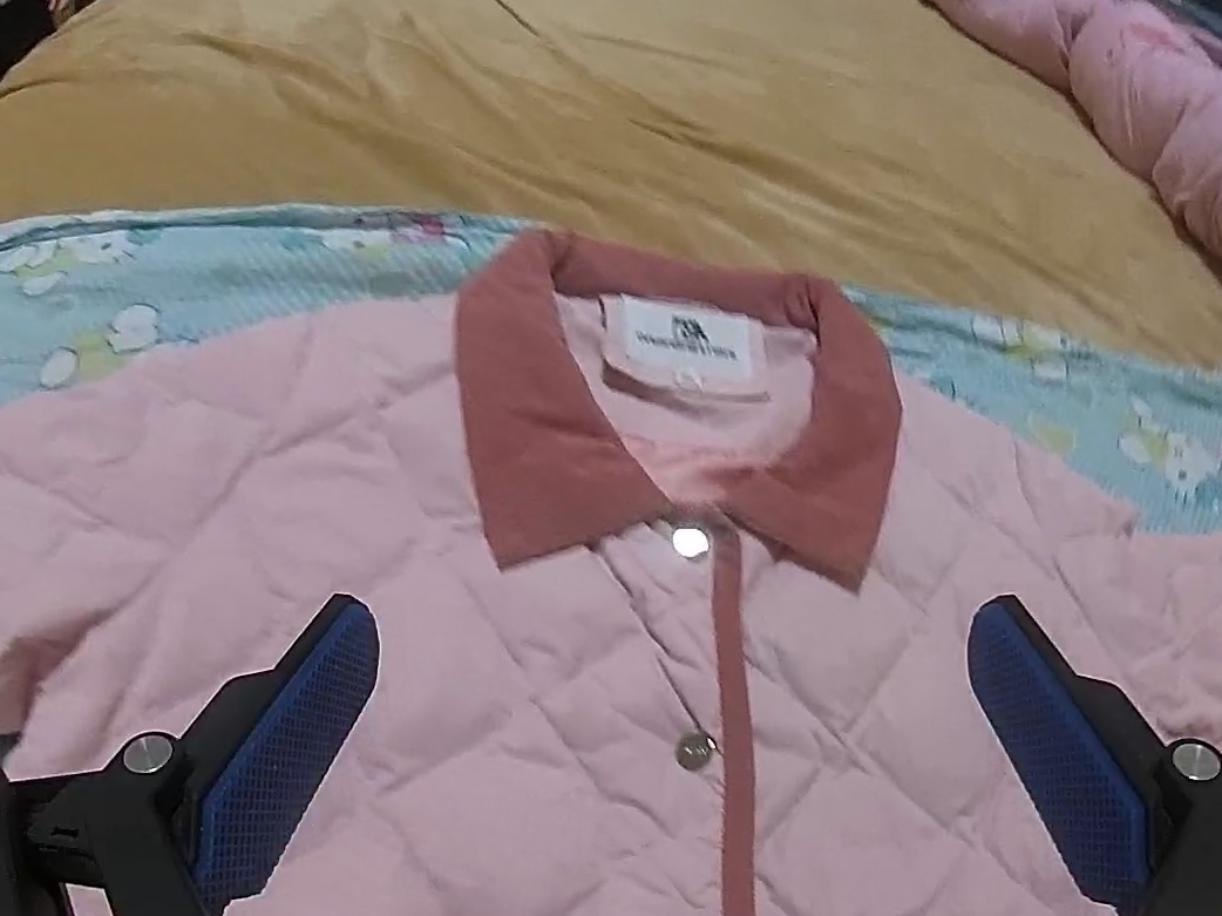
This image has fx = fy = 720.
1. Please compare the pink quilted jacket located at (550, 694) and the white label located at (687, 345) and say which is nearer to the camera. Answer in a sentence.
When the pink quilted jacket located at (550, 694) and the white label located at (687, 345) are compared by distance to the camera, the closer is the pink quilted jacket.
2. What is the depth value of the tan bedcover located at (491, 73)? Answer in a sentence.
The range from the camera to the tan bedcover located at (491, 73) is 59.9 cm.
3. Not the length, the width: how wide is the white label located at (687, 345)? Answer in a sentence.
In reality, the white label located at (687, 345) is 7.6 cm wide.
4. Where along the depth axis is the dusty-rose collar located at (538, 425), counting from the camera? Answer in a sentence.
The distance from the camera to the dusty-rose collar located at (538, 425) is 31.5 cm.
